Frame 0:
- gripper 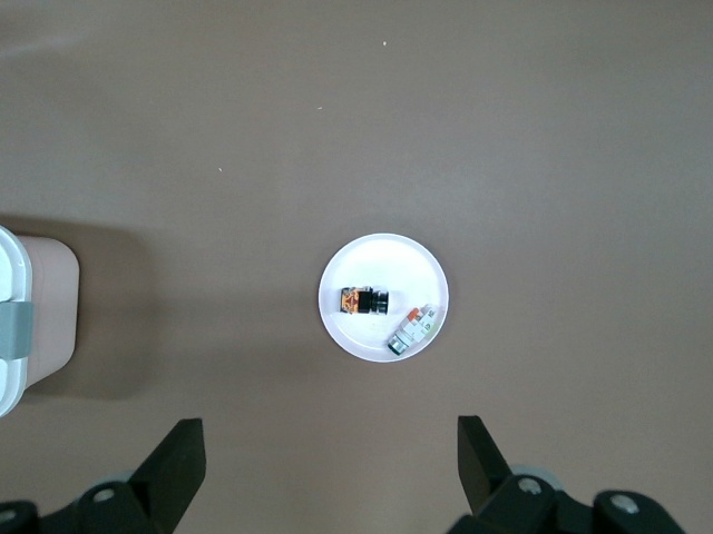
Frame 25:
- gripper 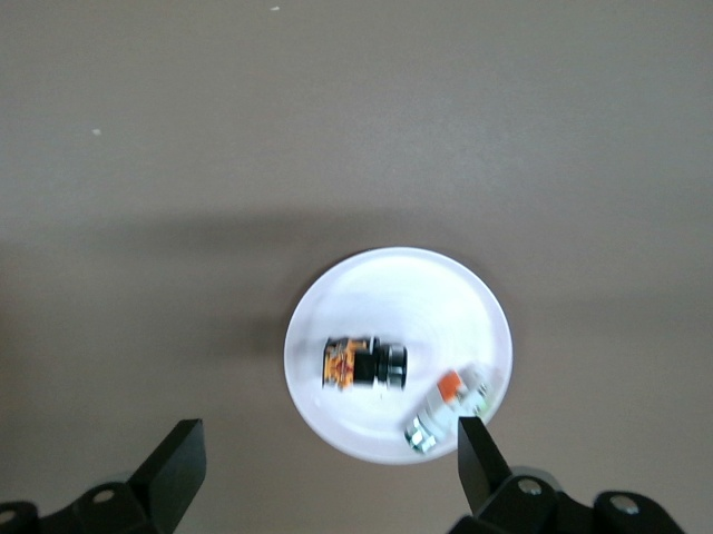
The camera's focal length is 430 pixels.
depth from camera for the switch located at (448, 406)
Approx. 342 mm
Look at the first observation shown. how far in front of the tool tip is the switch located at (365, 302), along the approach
Approx. 438 mm
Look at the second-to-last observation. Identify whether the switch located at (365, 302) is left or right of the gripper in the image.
Right
